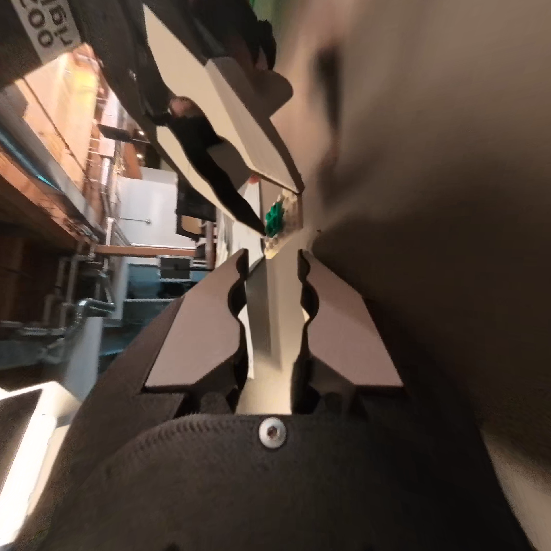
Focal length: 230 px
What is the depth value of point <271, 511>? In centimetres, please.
4.0
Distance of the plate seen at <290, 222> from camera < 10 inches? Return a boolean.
true
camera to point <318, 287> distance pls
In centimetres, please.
10.1
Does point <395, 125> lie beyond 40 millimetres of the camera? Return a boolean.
true
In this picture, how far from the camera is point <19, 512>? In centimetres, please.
47.1
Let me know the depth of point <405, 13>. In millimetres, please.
89
